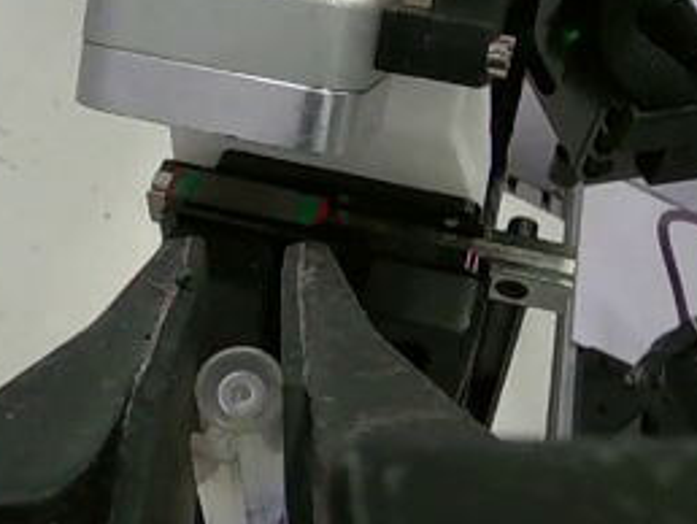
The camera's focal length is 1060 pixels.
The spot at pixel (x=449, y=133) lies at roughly 18 centimetres from the camera.
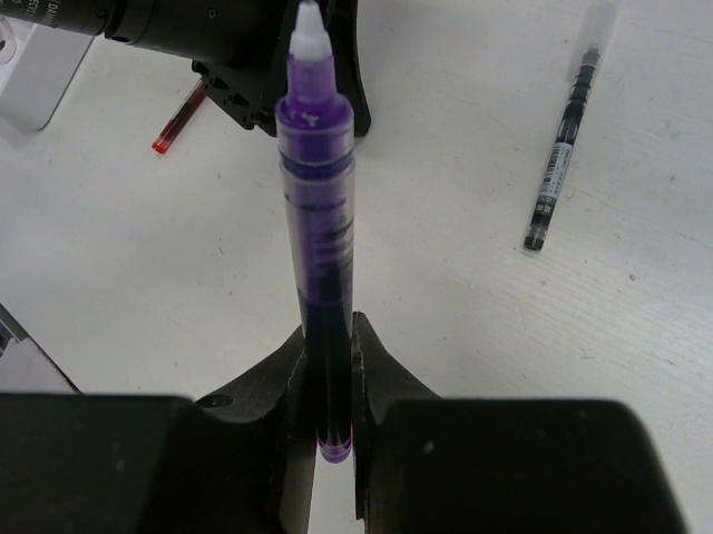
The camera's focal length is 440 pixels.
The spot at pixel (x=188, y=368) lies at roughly 30 centimetres from the camera.
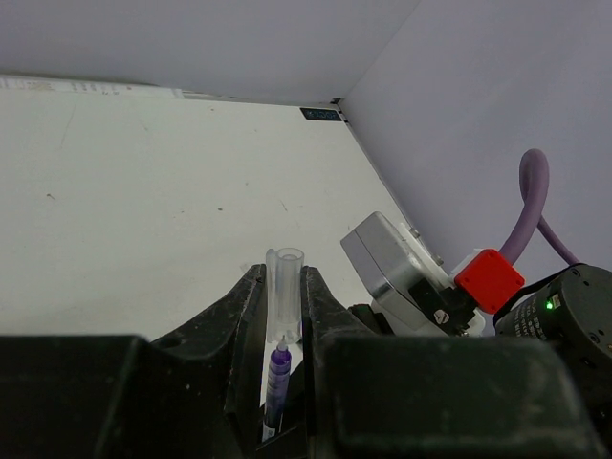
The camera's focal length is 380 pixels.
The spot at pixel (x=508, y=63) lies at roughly 63 centimetres from the camera.
